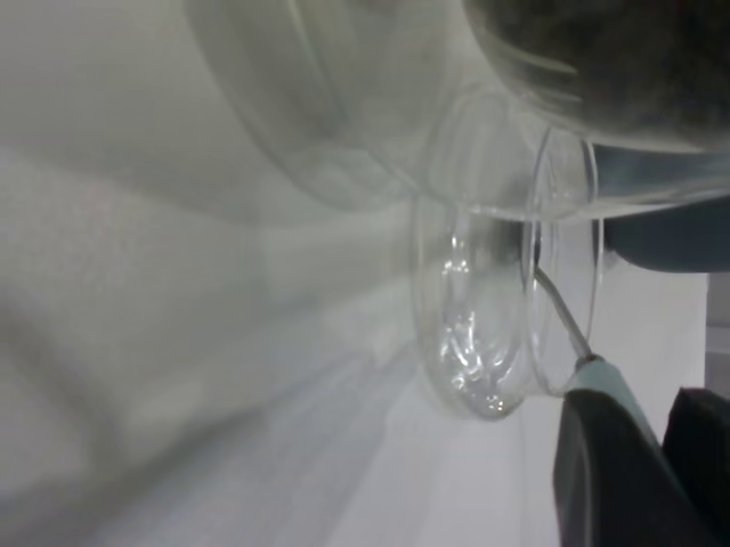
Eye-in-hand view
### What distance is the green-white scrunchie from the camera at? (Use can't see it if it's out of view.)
can't see it

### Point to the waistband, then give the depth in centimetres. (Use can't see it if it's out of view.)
can't see it

### Say the depth of the spot at <402, 407>.
16.9 cm

### Point to a spoon, then give the depth in centimetres. (Use can't see it if it's out of view.)
<561, 310>, 27.3 cm

